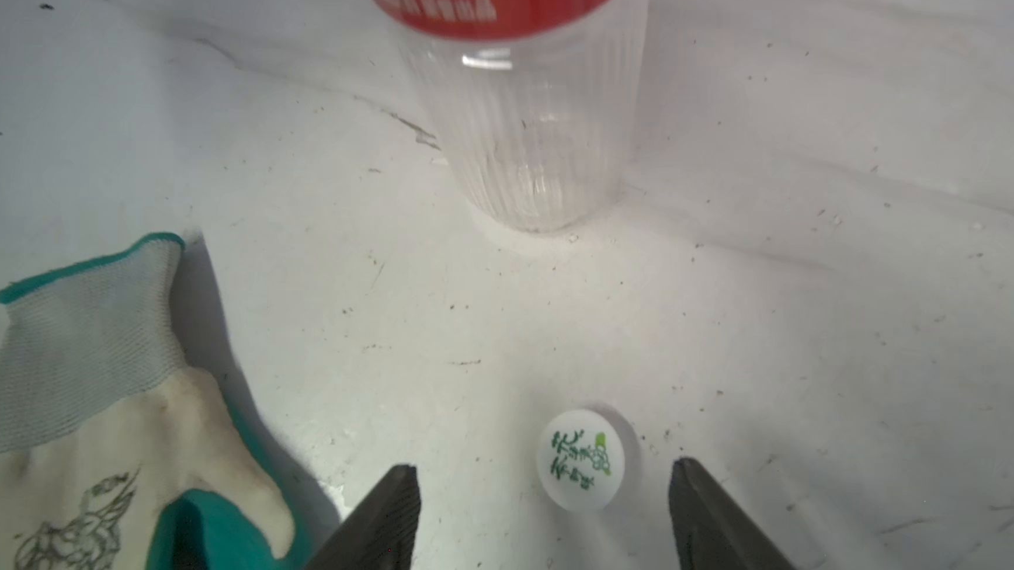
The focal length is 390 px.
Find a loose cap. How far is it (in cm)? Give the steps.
Position in the image: (580, 460)
Endpoints: (536, 468), (624, 453)
Span in the image = sqrt((624 - 536)^2 + (468 - 453)^2) = 89 px
Real span ≈ 3.0 cm
Distance from the camera = focal length * real span / span in the image = 390 * 3.0 / 89 = 13.1 cm
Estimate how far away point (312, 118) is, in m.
0.21
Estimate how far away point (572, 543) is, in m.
0.13
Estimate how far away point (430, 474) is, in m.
0.14
